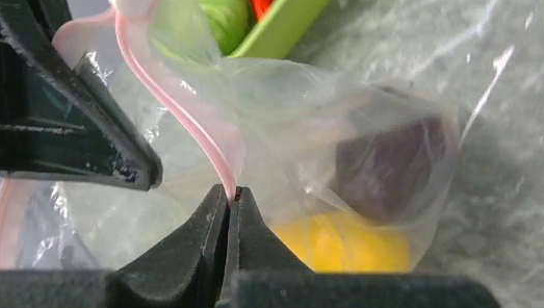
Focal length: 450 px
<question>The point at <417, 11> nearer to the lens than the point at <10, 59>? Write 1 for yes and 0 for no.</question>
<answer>0</answer>
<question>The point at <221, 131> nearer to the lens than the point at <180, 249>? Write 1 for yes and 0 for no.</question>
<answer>0</answer>
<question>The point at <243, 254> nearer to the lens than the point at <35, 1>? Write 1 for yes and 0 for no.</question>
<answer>1</answer>
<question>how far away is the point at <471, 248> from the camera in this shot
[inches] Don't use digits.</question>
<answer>fourteen inches</answer>
